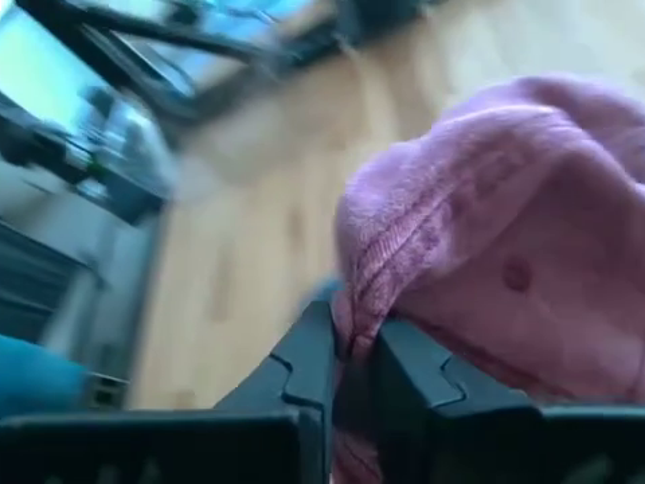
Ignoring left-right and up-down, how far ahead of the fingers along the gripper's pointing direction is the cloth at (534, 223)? About 24 millimetres.
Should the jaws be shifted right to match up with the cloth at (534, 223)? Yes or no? Yes.
